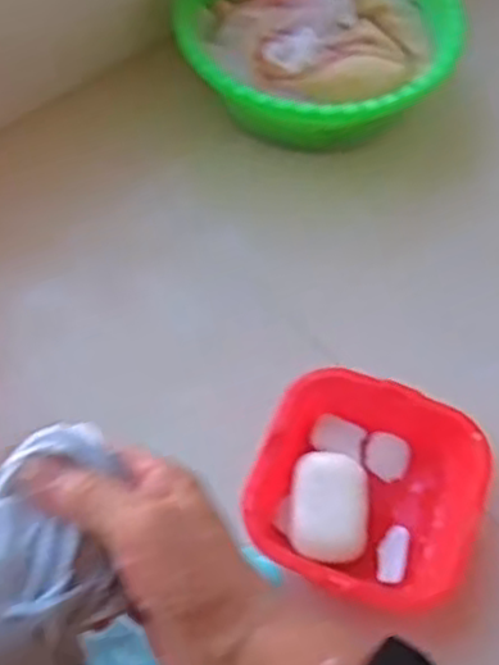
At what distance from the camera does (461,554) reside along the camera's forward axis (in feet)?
2.310

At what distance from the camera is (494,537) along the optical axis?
29.50 inches

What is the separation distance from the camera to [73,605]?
13.47 inches

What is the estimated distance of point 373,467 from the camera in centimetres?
78.6

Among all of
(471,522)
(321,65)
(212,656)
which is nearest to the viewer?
(212,656)

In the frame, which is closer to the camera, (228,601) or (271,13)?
(228,601)

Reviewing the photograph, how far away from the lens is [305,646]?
1.034 ft

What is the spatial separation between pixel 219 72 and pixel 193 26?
0.260 ft

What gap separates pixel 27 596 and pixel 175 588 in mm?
62

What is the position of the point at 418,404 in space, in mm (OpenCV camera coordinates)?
(151, 64, 768)

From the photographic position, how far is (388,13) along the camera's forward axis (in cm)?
98.2

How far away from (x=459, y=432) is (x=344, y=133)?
328mm

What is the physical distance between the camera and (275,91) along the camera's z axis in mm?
905

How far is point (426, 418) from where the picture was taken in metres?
0.768

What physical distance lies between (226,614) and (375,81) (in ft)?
2.284

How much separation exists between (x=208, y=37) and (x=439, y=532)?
1.914ft

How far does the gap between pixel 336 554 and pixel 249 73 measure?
1.657 feet

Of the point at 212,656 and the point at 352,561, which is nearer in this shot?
the point at 212,656

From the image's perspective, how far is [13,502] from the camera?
1.115 ft

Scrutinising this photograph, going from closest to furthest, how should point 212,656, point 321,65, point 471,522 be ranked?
point 212,656, point 471,522, point 321,65

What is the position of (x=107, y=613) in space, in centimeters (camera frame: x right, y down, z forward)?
(-5.9, 11.6, 35.1)

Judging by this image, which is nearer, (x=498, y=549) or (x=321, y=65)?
(x=498, y=549)

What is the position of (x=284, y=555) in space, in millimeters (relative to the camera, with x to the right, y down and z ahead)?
(27, 177, 677)
